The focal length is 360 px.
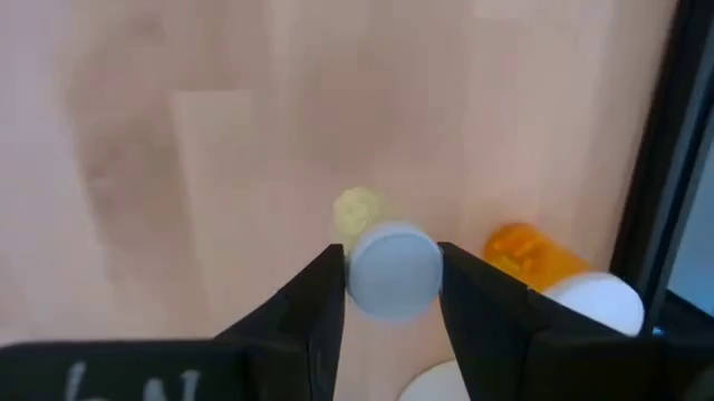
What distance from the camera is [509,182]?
0.196m

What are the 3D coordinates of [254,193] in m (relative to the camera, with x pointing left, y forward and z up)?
(0.052, 0.187, 0.003)

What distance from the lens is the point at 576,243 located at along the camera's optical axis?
0.699ft

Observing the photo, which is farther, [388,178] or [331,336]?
[388,178]

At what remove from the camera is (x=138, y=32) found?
0.518 feet

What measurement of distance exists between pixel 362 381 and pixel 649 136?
0.726 feet

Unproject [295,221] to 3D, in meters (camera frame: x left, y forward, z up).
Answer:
(0.033, 0.194, -0.012)

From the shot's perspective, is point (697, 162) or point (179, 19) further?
point (697, 162)

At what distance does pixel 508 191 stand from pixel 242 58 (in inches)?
6.00

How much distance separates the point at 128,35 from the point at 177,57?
22 millimetres

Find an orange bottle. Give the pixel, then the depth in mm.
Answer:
(540, 262), 171 mm

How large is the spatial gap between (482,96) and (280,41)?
0.101 metres

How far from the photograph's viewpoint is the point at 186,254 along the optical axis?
7.68 inches

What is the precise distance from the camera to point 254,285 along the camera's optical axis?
0.672 ft

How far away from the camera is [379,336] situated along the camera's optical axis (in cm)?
22.5

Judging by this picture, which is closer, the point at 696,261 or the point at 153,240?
the point at 153,240

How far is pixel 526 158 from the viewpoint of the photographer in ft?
0.631

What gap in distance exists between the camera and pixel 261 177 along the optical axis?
0.604 ft
